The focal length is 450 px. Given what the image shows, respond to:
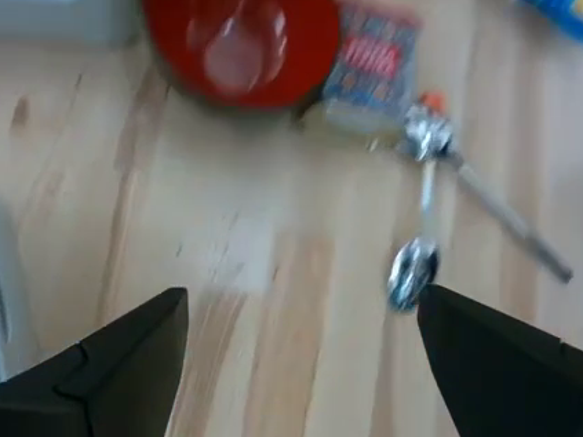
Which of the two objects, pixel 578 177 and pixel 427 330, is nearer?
pixel 427 330

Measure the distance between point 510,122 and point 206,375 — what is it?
11.98 inches

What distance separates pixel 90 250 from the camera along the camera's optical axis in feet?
0.872

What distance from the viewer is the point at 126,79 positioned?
0.287 m

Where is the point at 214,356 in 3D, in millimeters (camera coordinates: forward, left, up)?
(277, 49, -87)

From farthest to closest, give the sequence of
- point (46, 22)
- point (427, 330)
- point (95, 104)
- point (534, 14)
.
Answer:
point (534, 14)
point (95, 104)
point (46, 22)
point (427, 330)

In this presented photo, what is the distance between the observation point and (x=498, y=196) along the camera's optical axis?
0.356 metres

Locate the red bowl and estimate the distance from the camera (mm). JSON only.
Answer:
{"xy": [239, 36], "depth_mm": 279}

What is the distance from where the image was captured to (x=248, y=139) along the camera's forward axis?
0.305 m

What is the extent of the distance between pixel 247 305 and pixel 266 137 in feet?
0.377

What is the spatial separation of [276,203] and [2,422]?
0.265 meters

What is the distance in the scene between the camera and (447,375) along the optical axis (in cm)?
9.5

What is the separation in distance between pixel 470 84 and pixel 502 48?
4.8cm

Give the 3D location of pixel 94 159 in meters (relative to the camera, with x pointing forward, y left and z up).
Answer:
(0.274, 0.124, 0.037)

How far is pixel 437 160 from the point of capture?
1.128 feet

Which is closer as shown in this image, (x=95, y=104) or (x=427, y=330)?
(x=427, y=330)

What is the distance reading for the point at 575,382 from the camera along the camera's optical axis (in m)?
0.064

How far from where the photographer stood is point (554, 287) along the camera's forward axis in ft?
1.175
